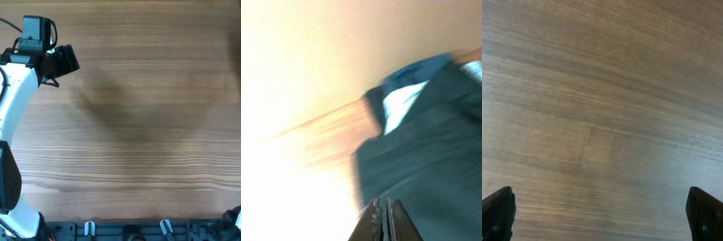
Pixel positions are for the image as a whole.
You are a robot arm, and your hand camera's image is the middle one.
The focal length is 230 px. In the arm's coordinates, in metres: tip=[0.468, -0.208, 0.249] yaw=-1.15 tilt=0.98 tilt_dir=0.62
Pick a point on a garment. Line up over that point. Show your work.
Garment: pixel (475, 153)
Where the gripper would land: (436, 238)
Gap right in the picture ≈ 0.056 m
Gap up in the picture ≈ 0.090 m
Picture right, in the arm's axes = (cos(yaw), sin(yaw)) = (cos(-1.15), sin(-1.15)) = (0.408, -0.913)
Picture up, in the arm's axes = (-sin(yaw), cos(yaw)) = (0.913, 0.408)
Move = gap right · picture right + gap up · picture up = 0.056 · (0.408, -0.913) + 0.090 · (0.913, 0.408) = (0.105, -0.014) m
New position = tip + move = (0.468, -0.208) + (0.105, -0.014) = (0.573, -0.222) m
Distance to move = √(0.105² + (-0.014)²) = 0.106 m
Lined up to begin with (within 0.02 m)? 0.106 ≥ 0.02, so no
